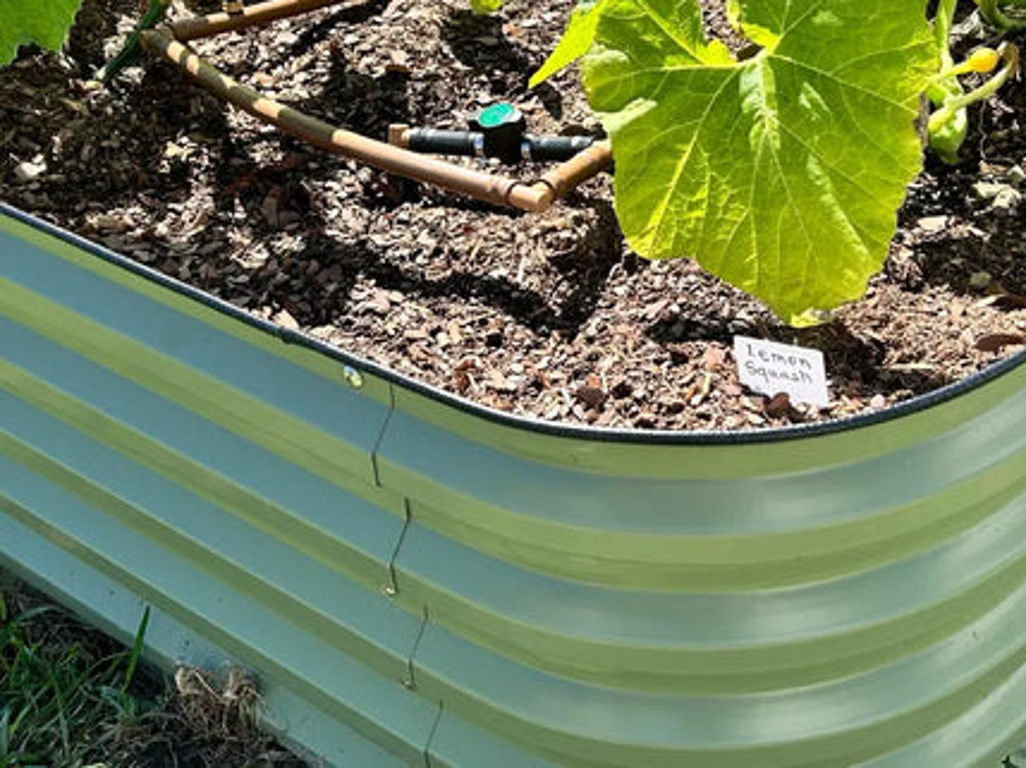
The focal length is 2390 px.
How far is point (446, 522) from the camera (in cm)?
120.3
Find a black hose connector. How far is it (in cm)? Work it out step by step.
Location: (496, 139)
Edges: (407, 135), (591, 142)
Span in the image = sqrt((591 - 407)^2 + (142 - 135)^2) = 184 px
Real span ≈ 11.1 cm
Distance = focal length * real span / span in the image = 2390 * 11.1 / 184 = 144.2 cm
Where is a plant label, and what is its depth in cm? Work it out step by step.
Location: (783, 369)
Edges: (735, 352), (826, 386)
Span in the image = sqrt((826 - 735)^2 + (386 - 352)^2) = 97 px
Real span ≈ 5.1 cm
Distance = focal length * real span / span in the image = 2390 * 5.1 / 97 = 125.7 cm
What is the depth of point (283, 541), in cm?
128.9
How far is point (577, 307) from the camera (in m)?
1.368
